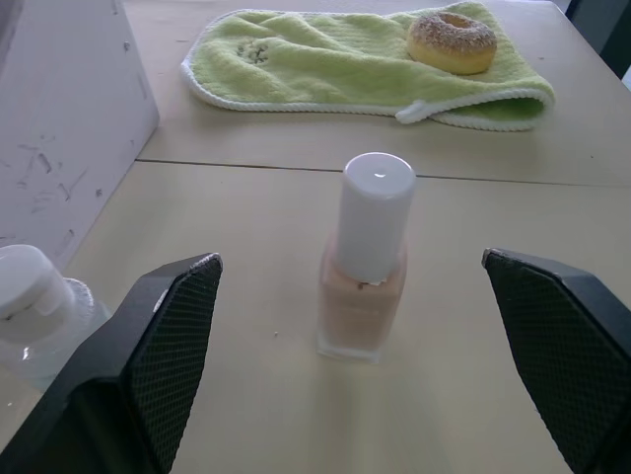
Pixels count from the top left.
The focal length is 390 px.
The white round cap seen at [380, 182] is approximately 0.024 m in width.
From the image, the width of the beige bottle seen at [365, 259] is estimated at 0.032 m.
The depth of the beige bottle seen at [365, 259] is 0.141 m.
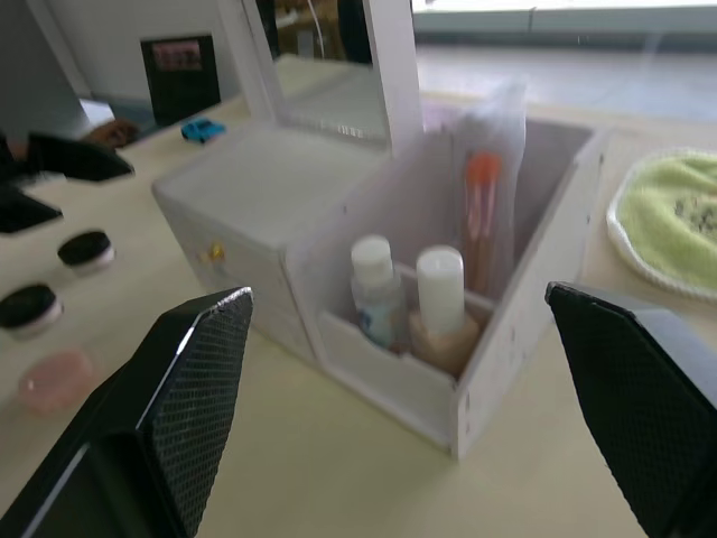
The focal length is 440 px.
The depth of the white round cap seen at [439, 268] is 0.225 m.
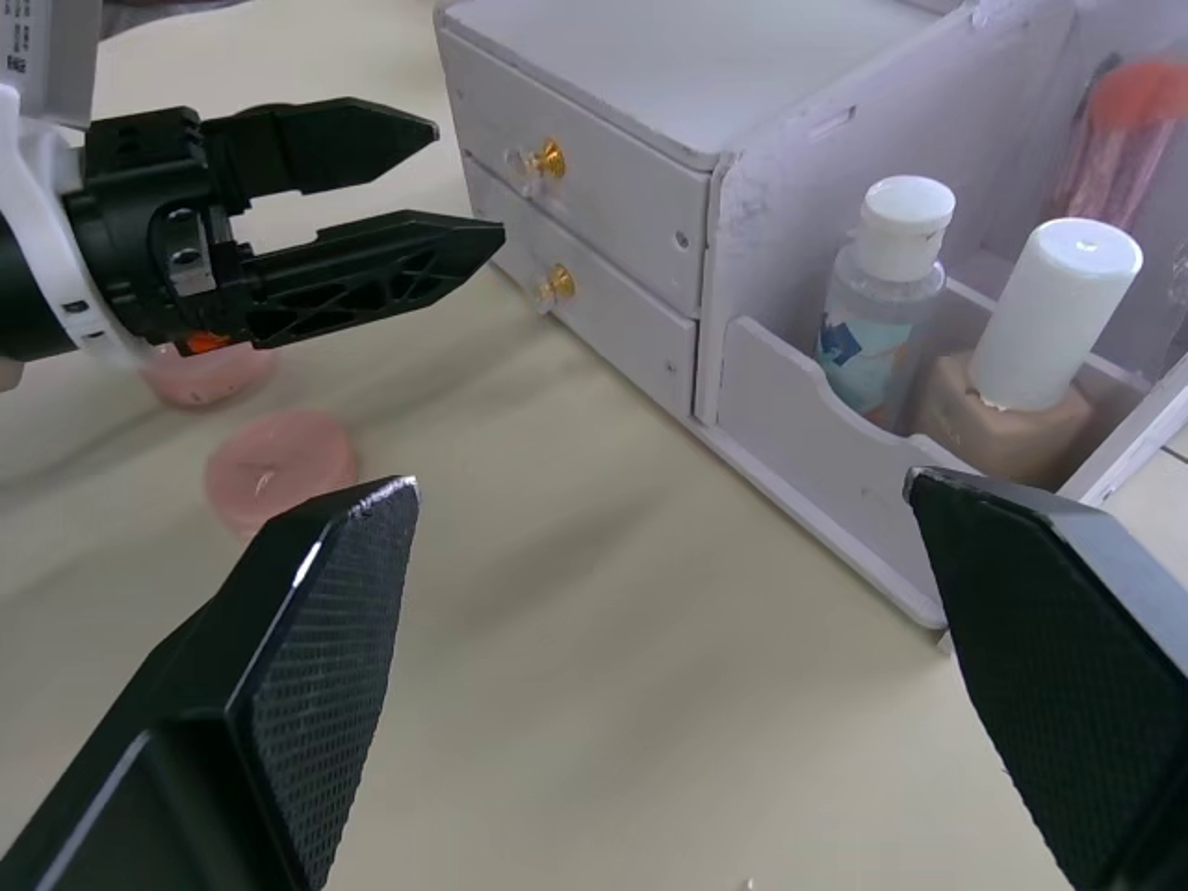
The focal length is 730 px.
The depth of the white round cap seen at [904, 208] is 0.193 m.
